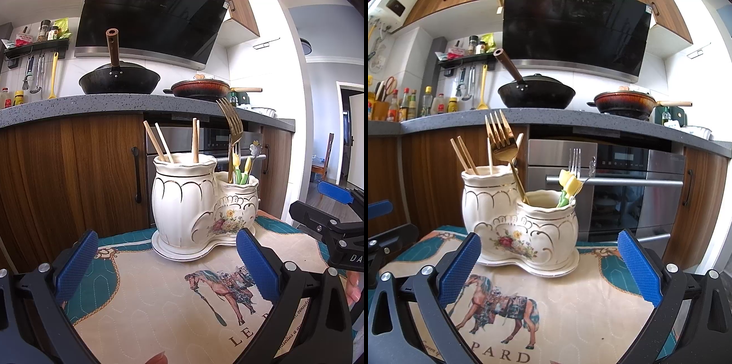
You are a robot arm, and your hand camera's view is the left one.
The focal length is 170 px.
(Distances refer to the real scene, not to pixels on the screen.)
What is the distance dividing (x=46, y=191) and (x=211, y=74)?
1364mm

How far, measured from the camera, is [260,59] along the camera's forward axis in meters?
0.986

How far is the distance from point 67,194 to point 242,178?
1.283ft

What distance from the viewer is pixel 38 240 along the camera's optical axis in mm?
321

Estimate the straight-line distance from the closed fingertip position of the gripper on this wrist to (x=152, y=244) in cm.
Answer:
13.8

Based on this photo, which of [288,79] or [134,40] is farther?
[288,79]

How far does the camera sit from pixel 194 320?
0.144 metres

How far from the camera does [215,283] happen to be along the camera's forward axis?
0.658ft

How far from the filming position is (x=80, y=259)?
7.4cm

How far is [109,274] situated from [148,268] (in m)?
0.057

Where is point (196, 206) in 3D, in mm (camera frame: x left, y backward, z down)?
(-17, -205, 29)

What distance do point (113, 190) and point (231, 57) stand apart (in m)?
1.511

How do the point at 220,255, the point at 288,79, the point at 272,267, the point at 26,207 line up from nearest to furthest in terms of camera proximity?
the point at 272,267, the point at 220,255, the point at 26,207, the point at 288,79

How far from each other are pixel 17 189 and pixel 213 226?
1.451 feet

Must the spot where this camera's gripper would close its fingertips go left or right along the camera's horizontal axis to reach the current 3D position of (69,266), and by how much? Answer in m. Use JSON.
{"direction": "left", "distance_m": 0.040}

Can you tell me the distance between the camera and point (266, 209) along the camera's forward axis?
94.0 cm

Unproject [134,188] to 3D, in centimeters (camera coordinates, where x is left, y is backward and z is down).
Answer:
(12.9, -45.7, 1.8)

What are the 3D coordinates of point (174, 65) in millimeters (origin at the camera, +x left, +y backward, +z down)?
(36, -999, -808)

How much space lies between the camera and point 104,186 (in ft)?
1.337

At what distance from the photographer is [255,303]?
160 millimetres

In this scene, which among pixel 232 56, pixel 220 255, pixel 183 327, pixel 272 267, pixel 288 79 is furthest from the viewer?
pixel 232 56

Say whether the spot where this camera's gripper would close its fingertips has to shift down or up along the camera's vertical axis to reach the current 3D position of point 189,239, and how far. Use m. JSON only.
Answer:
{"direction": "down", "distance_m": 0.040}

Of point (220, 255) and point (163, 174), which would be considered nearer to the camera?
point (163, 174)

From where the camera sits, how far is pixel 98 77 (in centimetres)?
49.0

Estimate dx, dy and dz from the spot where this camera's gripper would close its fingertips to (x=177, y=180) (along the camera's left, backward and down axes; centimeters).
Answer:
(-0.8, -7.2, -3.8)

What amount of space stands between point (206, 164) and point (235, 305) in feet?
0.583

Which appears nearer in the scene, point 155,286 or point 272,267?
point 272,267
